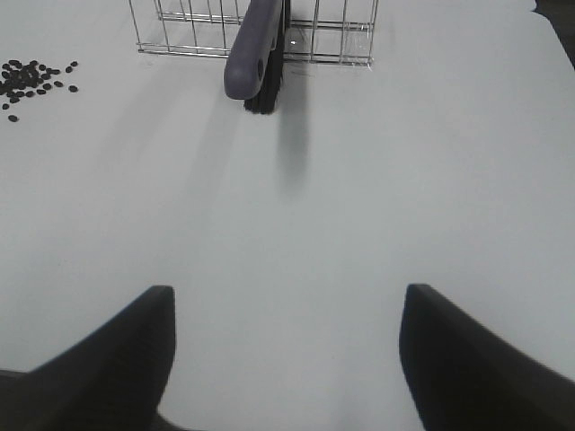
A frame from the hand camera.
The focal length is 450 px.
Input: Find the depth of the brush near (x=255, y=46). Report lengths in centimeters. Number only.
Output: 34.9
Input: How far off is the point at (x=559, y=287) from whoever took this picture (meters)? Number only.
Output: 0.379
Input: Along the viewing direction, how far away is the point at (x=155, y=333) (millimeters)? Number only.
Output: 102
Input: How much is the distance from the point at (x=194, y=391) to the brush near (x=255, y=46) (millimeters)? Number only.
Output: 260
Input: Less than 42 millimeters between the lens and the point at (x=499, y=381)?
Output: no
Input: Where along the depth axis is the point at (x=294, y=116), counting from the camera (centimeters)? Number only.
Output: 50.6
